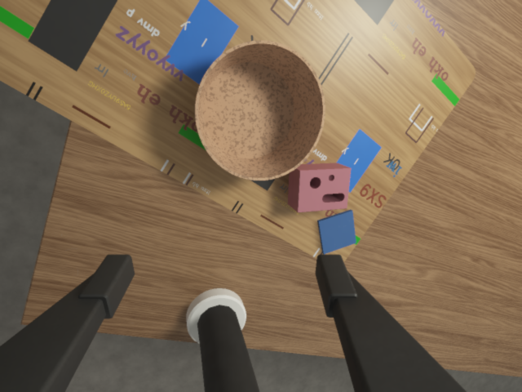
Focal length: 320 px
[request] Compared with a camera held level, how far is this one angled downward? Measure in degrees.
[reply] 67
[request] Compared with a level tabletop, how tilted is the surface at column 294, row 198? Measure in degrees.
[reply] 88
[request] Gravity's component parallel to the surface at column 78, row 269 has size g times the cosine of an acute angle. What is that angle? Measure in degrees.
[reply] 90
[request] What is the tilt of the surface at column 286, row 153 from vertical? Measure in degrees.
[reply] 14
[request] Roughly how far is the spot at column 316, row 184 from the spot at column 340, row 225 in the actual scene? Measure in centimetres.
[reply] 10.1
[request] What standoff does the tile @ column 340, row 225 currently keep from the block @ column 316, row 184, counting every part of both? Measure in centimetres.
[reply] 2.4
